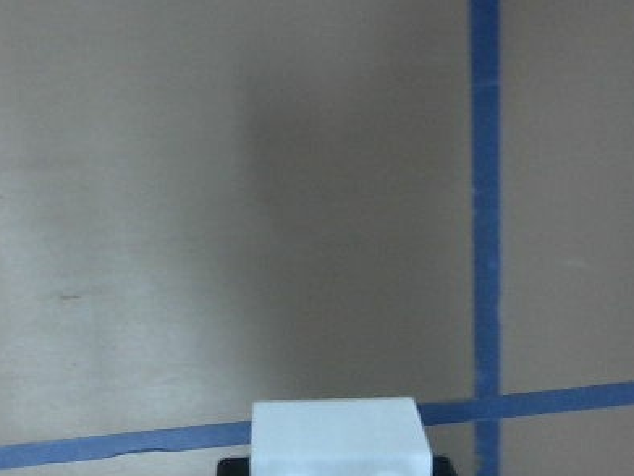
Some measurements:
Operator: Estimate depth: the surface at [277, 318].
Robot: 27.2 centimetres
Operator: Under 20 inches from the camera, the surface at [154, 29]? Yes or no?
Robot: Yes
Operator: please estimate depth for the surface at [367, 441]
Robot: 13.9 centimetres
